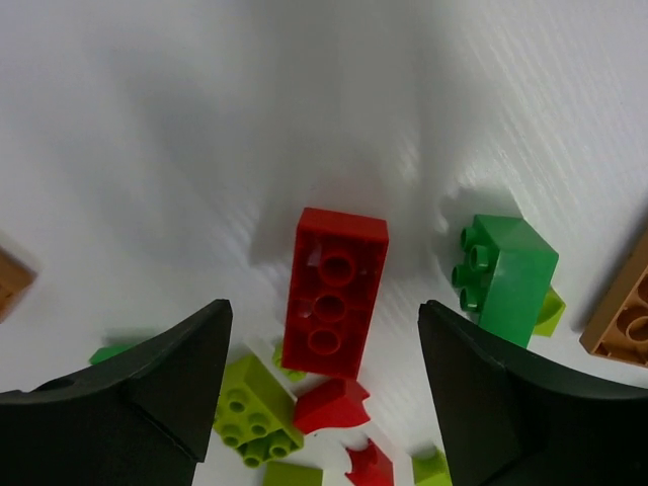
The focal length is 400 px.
Input: Counting items across the picture from one side, which side, right or left, should you count from for the green brick near x=506, y=274 to be counted after the upside-down red brick near x=334, y=290?
Output: left
Input: If a vertical crop line were drawn between the upside-down red brick near x=334, y=290 and the green brick near x=506, y=274, which side, right or left, should you keep to retain the green brick near x=506, y=274?
Output: right
Input: A scan reads the image's pixels row by row starting from the bottom. Which does it reach first, the upside-down red brick near x=334, y=290 or the yellow-green brick near x=254, y=413?
Output: the yellow-green brick
Input: Would pulling the brown-orange brick near x=623, y=319 toward the yellow-green brick near x=254, y=413 mean dragging it to the left in the image?
Output: yes
Input: Suppose a half-photo thumbnail must include the brown-orange brick near x=623, y=319. Which half, left or right, should it show?
Output: right
